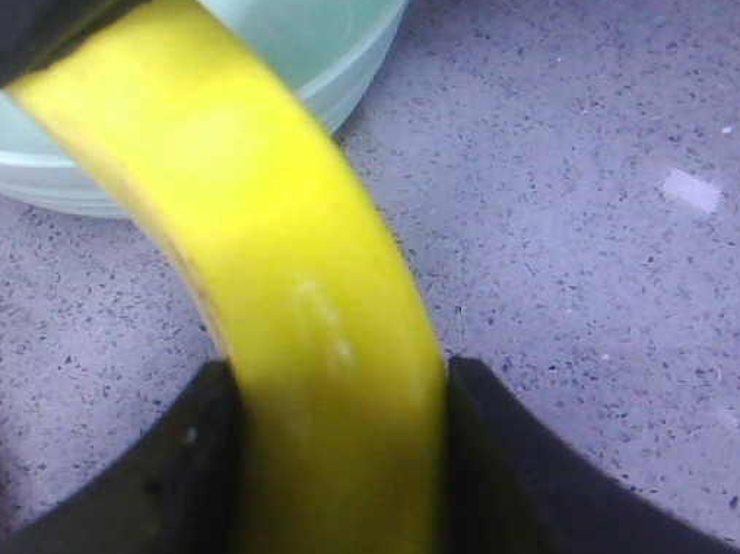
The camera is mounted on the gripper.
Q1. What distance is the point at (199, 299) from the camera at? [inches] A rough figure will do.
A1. It's about 4 inches away.

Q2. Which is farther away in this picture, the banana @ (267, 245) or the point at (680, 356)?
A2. The point at (680, 356) lies farther out.

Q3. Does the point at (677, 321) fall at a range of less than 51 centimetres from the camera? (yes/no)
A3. yes

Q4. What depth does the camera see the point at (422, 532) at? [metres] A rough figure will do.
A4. I'd estimate 0.10 metres.

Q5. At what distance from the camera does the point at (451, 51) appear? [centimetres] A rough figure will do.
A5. Roughly 32 centimetres.

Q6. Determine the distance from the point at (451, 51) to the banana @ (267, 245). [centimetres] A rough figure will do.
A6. It comes to 25 centimetres.

